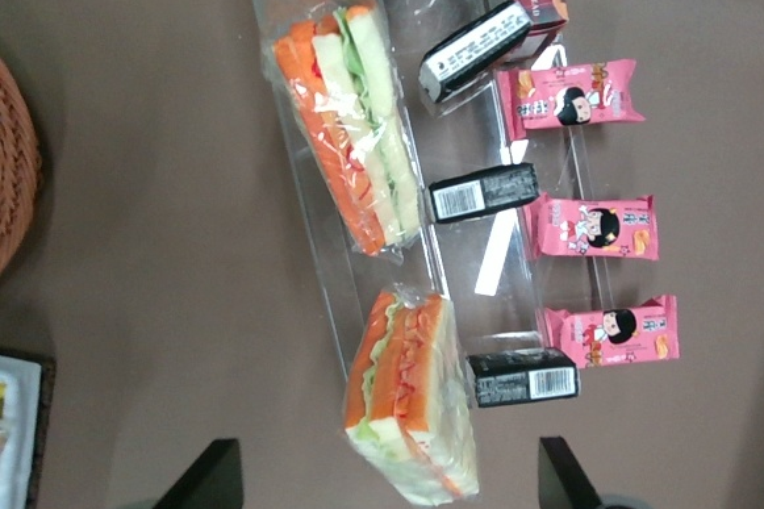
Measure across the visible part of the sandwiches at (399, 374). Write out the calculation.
True size: about 13.3 cm
Edge pixels: (386, 291), (420, 505)
Apparent size = sqrt((420 - 386)^2 + (505 - 291)^2) = 217 px
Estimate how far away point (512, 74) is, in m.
0.42
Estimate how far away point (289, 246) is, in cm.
48.0
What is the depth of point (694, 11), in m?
0.48
